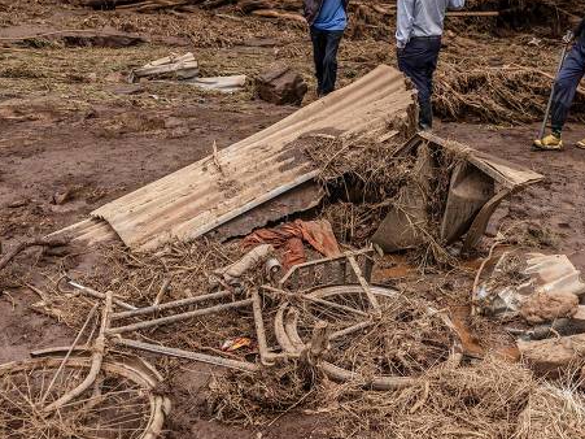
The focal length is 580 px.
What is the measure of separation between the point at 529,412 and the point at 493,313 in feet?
4.27

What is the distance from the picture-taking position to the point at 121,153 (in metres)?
6.47

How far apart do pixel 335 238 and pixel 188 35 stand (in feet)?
32.2

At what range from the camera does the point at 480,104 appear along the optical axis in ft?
26.9

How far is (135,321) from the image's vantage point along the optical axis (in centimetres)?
337

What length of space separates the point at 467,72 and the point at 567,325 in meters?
5.93

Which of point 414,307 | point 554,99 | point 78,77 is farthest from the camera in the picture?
point 78,77

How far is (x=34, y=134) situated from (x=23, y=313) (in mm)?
3840

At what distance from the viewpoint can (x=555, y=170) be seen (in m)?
6.47

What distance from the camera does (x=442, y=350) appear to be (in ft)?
10.6

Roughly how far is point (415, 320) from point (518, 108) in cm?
602

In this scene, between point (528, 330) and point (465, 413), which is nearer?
point (465, 413)

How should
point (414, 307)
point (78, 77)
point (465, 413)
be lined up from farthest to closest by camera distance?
point (78, 77), point (414, 307), point (465, 413)

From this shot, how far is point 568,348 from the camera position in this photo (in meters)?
3.13

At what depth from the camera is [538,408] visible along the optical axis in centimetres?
262

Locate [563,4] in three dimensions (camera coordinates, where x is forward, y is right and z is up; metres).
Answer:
(14.58, 6.95, 5.50)

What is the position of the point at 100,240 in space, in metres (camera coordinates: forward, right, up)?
(4.47, -1.42, -0.17)

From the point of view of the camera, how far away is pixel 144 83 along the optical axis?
9419 mm

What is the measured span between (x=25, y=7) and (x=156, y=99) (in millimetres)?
7894

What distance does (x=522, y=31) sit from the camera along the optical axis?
48.8 feet

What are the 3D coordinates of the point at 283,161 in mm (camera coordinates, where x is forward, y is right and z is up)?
(4669, -63, 455)

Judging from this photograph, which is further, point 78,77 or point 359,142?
point 78,77

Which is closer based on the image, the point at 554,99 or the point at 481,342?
the point at 481,342
